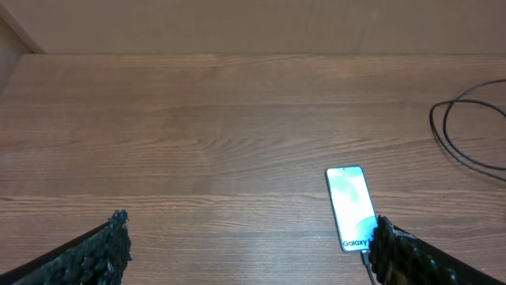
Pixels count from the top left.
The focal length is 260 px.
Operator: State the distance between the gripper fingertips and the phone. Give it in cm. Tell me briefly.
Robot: The straight-line distance between the gripper tips and the phone is 44.7 cm.
